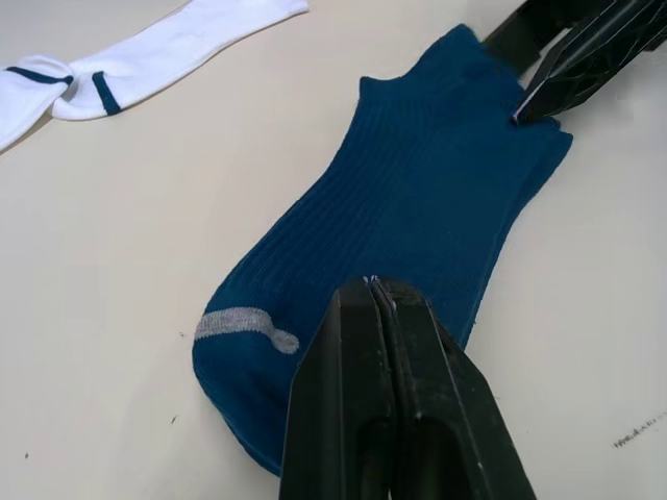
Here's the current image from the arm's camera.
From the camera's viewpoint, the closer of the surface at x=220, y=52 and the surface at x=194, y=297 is the surface at x=194, y=297.
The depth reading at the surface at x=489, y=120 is 18.1cm.
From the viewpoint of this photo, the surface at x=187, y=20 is 32.4cm away.
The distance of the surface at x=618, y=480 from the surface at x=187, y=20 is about 37.7cm.
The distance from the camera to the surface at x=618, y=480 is 10.8cm.
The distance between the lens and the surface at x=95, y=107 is 25.1cm.
